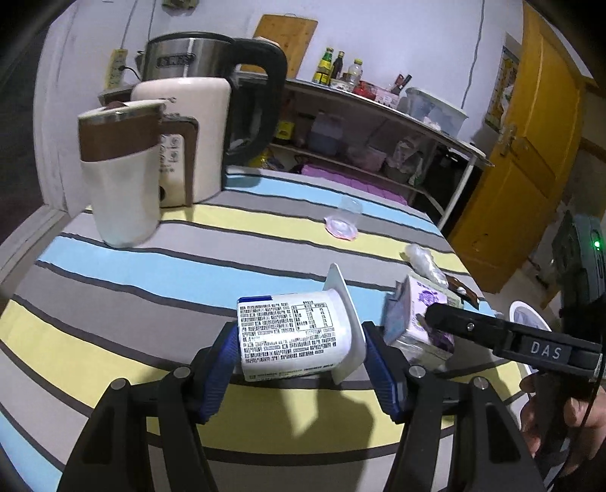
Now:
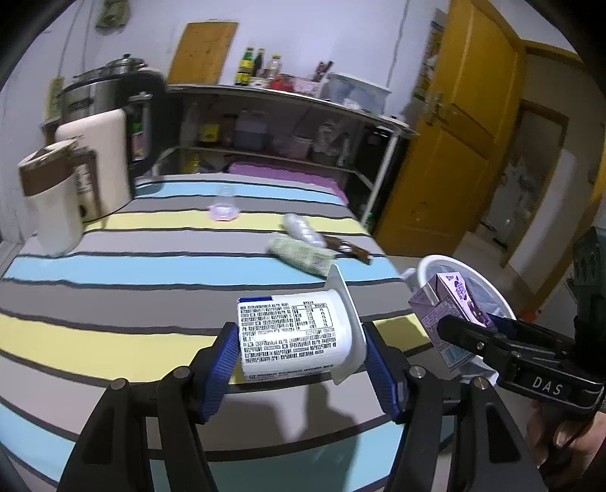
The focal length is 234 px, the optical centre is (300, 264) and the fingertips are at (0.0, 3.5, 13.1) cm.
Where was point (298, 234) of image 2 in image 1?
[426, 271]
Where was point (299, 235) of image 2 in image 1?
[427, 272]
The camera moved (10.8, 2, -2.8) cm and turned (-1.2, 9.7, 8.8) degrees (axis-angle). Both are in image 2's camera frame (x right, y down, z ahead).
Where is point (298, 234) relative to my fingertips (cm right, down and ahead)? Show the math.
In image 1: (426, 271)
Lens distortion: too large to triangulate
Depth ≈ 30.4 cm
Right of the camera = (x − centre x) × depth / focal length = (298 − 300) × 30.4 / 234 = -0.3 cm
Down from the camera = (y − centre y) × depth / focal length = (234 − 264) × 30.4 / 234 = -3.9 cm
From the fingertips = (right, down, depth) − fingertips = (-0.3, -3.9, 30.4) − (0.0, 3.5, 13.1) = (-0.3, -7.4, 17.3) cm
Is that point where the fingertips would close? no
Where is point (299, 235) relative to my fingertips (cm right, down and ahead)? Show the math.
In image 1: (427, 272)
Lens distortion: too large to triangulate
Depth ≈ 30.3 cm
Right of the camera = (x − centre x) × depth / focal length = (299 − 300) × 30.3 / 234 = -0.1 cm
Down from the camera = (y − centre y) × depth / focal length = (235 − 264) × 30.3 / 234 = -3.8 cm
From the fingertips = (right, down, depth) − fingertips = (-0.1, -3.8, 30.3) − (0.0, 3.5, 13.1) = (-0.1, -7.3, 17.2) cm
Is that point where the fingertips would close? no
